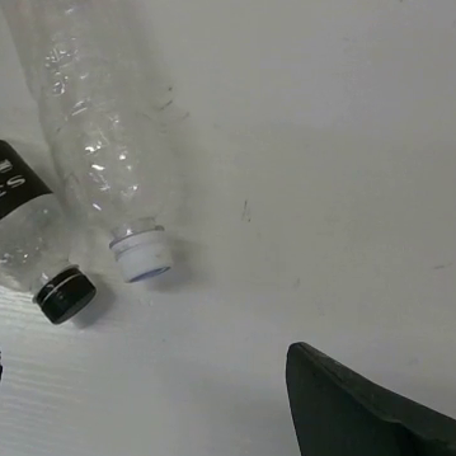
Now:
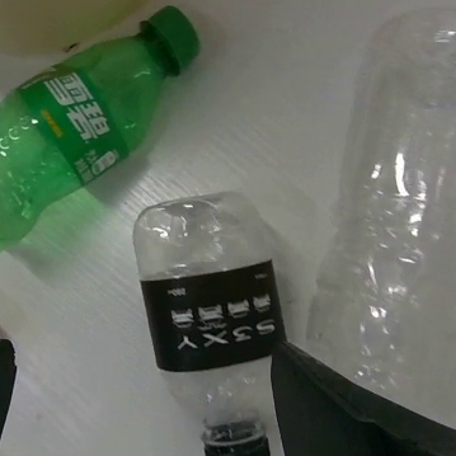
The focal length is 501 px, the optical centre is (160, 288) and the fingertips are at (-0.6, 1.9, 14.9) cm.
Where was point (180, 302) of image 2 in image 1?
out of view
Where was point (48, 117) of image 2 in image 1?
out of view
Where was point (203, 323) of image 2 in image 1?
out of view
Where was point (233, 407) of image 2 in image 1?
[40, 262]
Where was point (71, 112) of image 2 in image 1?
out of view
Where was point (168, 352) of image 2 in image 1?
out of view
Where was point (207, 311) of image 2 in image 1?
out of view
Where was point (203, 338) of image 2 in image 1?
out of view
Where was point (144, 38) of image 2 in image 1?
out of view
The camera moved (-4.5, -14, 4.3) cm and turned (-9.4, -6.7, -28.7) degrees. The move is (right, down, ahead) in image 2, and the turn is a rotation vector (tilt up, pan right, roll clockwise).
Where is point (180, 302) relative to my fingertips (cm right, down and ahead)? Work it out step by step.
In image 1: out of view, so can't triangulate
Estimated depth ≈ 21.6 cm
Right of the camera = (x − centre x) × depth / focal length = (180 − 160) × 21.6 / 501 = 0.9 cm
Down from the camera = (y − centre y) × depth / focal length = (302 − 288) × 21.6 / 501 = 0.6 cm
Offset = (right, down, depth) − fingertips = (0.9, 0.6, 21.6) − (-0.6, 1.9, 14.9) = (1.5, -1.3, 6.7) cm
Between the fingers? no
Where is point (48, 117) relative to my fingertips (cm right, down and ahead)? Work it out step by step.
In image 1: out of view, so can't triangulate
Estimated depth ≈ 23.4 cm
Right of the camera = (x − centre x) × depth / focal length = (48 − 160) × 23.4 / 501 = -5.2 cm
Down from the camera = (y − centre y) × depth / focal length = (117 − 288) × 23.4 / 501 = -8.0 cm
Offset = (right, down, depth) − fingertips = (-5.2, -8.0, 23.4) − (-0.6, 1.9, 14.9) = (-4.6, -9.9, 8.5) cm
Between the fingers? no
